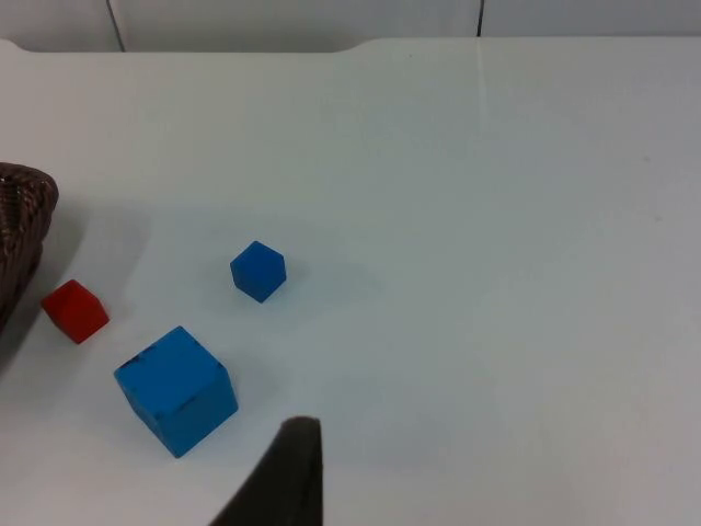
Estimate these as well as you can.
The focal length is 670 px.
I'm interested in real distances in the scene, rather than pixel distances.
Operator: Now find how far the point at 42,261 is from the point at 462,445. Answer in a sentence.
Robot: In the real scene, the point at 462,445 and the point at 42,261 are separated by 35.5 cm, point to point.
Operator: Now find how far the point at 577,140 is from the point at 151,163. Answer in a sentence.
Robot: In the real scene, the point at 151,163 and the point at 577,140 are separated by 38.6 cm, point to point.
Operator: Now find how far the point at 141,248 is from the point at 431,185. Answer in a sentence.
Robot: In the real scene, the point at 431,185 and the point at 141,248 are separated by 24.7 cm, point to point.
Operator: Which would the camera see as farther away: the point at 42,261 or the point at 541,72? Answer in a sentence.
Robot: Depth comparison of the point at 42,261 and the point at 541,72: the farther is the point at 541,72.
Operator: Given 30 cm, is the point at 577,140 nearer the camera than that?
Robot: no
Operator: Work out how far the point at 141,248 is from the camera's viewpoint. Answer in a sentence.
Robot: From the viewpoint of this photo, the point at 141,248 is 53.9 cm away.
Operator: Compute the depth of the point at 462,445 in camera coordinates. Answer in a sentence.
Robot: In camera coordinates, the point at 462,445 has a depth of 41.8 cm.
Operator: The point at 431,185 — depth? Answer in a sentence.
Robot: The depth of the point at 431,185 is 57.7 cm.
